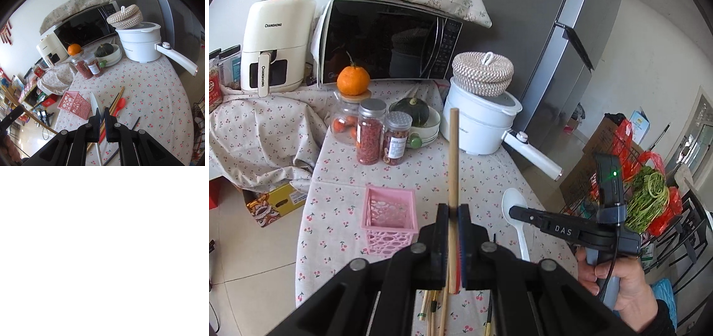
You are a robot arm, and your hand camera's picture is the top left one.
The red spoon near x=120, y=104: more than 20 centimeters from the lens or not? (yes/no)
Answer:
yes
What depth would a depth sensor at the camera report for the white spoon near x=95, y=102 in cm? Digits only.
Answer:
12.0
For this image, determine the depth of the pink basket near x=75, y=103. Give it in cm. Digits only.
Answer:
24.4
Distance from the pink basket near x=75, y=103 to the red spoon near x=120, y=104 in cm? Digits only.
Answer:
15.4
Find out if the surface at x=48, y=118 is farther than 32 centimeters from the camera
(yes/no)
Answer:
yes
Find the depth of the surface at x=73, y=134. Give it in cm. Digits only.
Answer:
6.6
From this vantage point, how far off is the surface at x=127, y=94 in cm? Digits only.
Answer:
29.2
